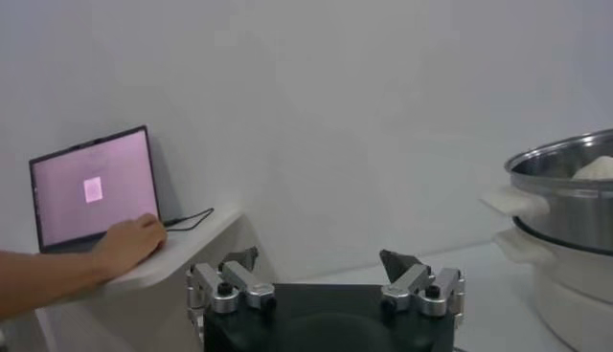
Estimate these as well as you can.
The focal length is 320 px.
> How long is the handle seen at (522, 250)?
71 millimetres
> How far off is the laptop from whoever took this picture?
761 millimetres
> I'd like to know the distance between the handle seen at (522, 250) and the laptop seen at (92, 179).
876 millimetres
> Camera distance of the handle seen at (522, 250)?
371 millimetres
